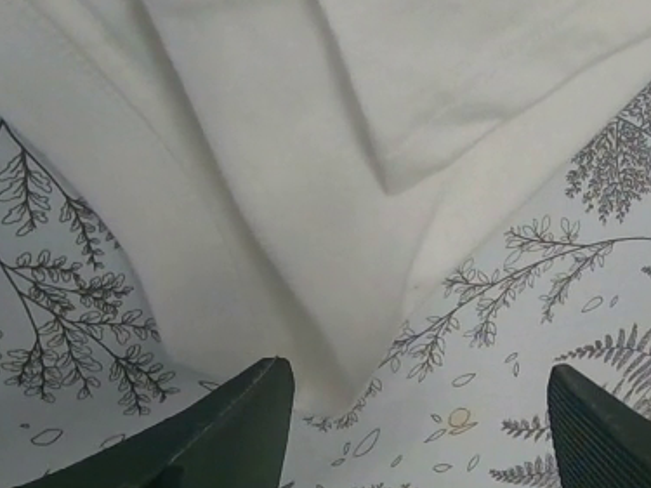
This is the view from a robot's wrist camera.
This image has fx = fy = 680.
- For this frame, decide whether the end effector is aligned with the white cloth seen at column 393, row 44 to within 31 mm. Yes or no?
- no
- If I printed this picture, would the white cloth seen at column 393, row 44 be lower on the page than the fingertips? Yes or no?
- no
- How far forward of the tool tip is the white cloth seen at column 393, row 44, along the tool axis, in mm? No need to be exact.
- about 52 mm
